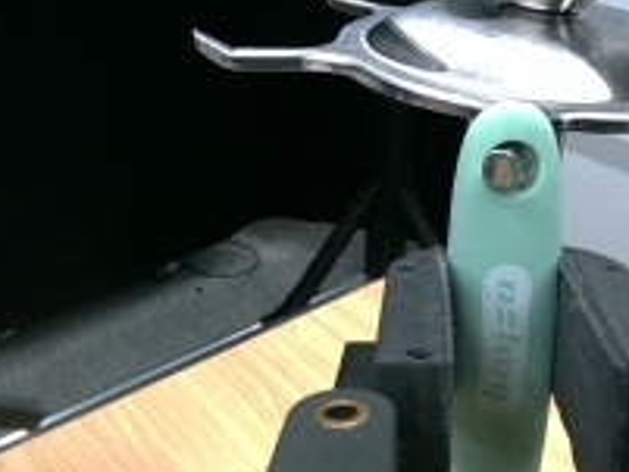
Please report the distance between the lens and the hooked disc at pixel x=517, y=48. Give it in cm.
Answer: Around 11.6 centimeters
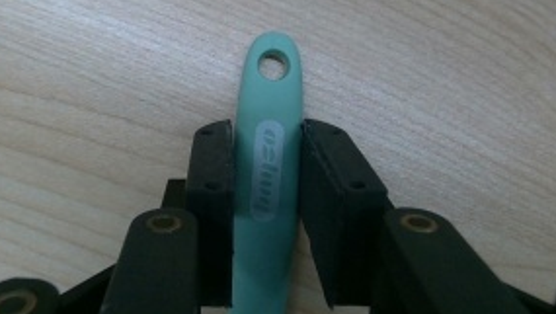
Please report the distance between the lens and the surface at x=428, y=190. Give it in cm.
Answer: Around 11.8 centimeters
